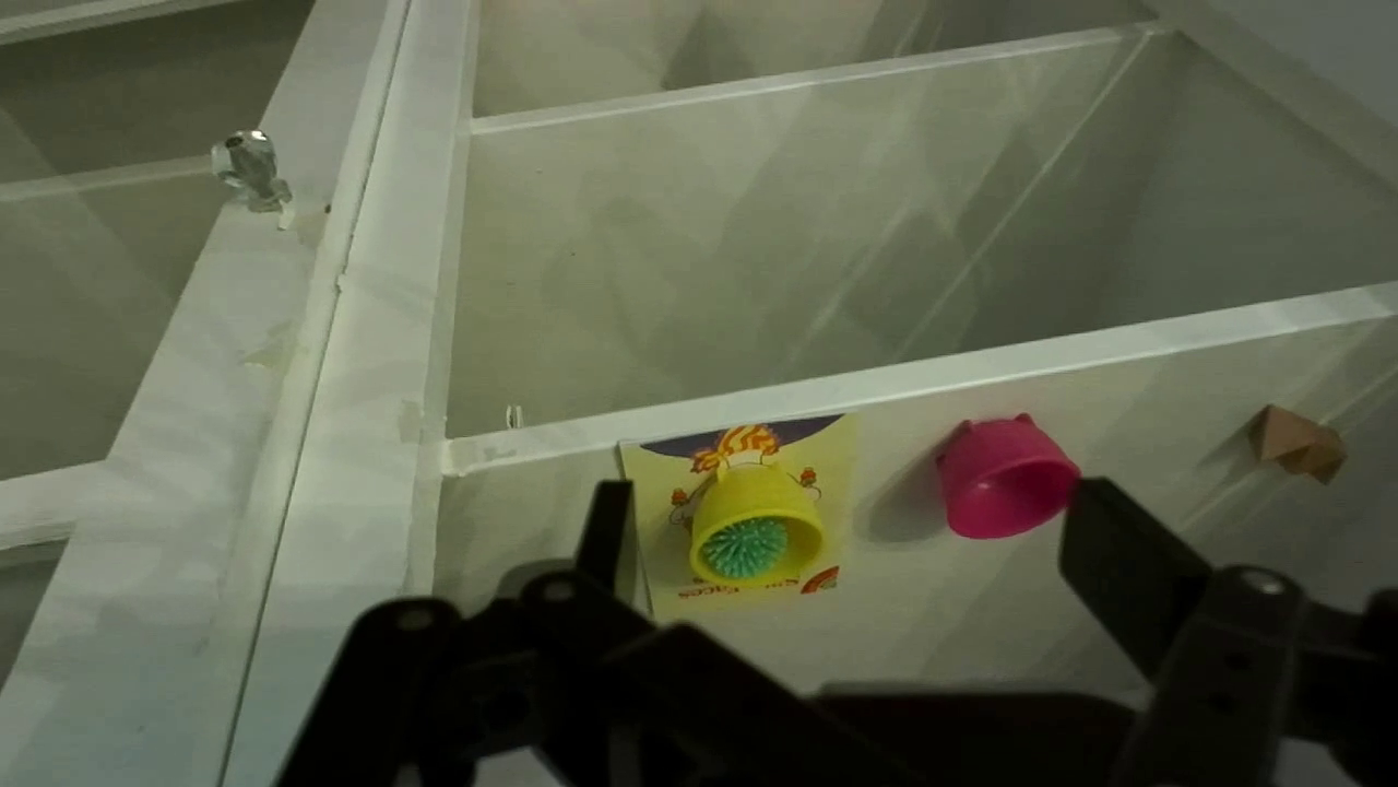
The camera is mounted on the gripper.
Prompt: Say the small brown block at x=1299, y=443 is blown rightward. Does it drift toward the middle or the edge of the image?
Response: the edge

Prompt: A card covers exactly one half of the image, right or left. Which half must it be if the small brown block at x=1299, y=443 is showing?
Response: left

